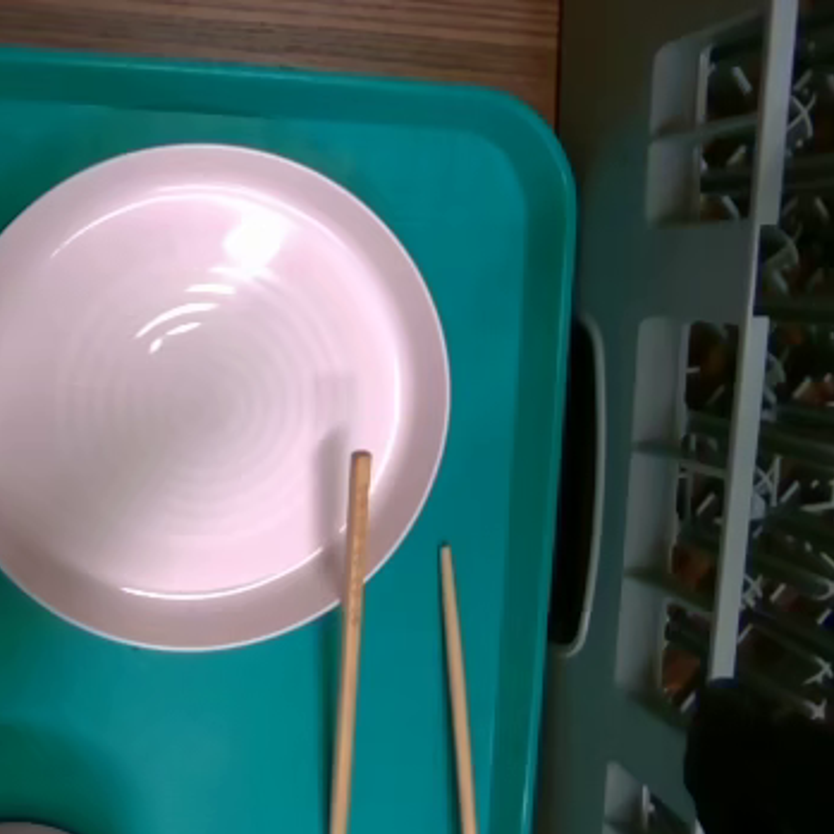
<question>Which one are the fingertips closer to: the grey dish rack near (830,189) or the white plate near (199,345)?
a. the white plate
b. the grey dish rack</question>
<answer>a</answer>
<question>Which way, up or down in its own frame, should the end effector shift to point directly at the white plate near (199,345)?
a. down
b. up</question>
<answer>a</answer>
